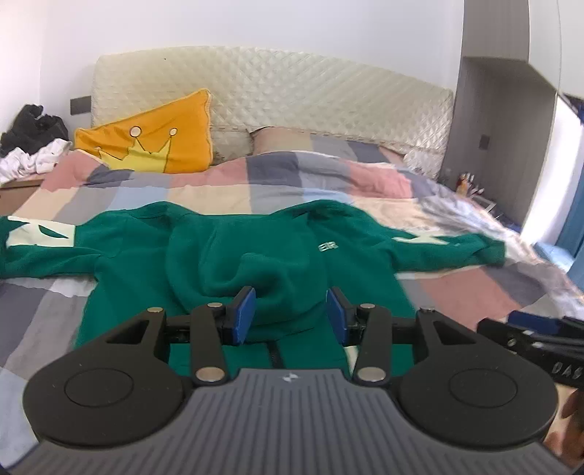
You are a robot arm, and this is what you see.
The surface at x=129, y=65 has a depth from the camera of 0.901 m.
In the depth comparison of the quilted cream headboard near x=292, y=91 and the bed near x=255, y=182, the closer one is the bed.
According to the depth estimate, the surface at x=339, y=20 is 1.011 m from the camera.
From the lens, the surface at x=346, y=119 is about 1.159 m away.
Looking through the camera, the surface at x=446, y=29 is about 1.051 m away.
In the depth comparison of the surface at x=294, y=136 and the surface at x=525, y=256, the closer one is the surface at x=525, y=256.
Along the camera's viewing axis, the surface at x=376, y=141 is 1.217 m out.
